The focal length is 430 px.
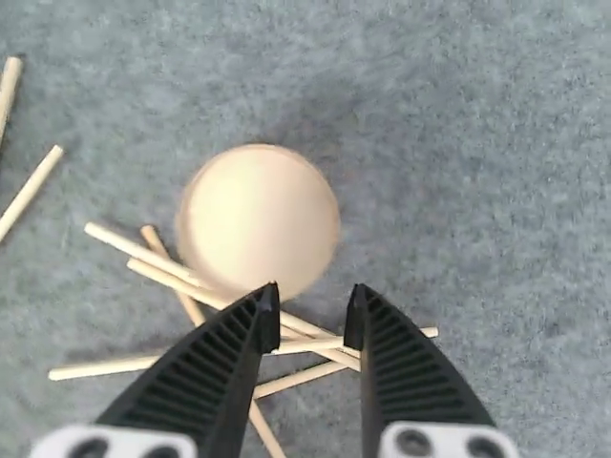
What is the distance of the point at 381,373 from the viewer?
0.310ft

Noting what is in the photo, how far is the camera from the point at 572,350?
0.25 metres

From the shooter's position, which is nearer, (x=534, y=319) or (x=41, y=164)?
(x=41, y=164)

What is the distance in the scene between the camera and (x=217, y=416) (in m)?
0.08

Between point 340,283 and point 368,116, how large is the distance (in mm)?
93

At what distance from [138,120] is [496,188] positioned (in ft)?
0.65

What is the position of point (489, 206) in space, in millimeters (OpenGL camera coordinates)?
(98, 13, -243)

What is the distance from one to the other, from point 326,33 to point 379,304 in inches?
6.68

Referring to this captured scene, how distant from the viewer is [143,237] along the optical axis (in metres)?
0.22

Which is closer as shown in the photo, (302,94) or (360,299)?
(360,299)

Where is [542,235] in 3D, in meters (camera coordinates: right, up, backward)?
(0.130, -0.003, -0.246)

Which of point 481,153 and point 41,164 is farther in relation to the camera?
point 481,153

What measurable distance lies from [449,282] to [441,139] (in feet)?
0.26

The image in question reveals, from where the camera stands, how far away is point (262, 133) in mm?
229

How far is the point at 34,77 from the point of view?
0.709ft

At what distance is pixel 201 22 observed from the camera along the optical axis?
0.740ft

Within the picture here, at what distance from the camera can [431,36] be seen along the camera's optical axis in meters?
0.24
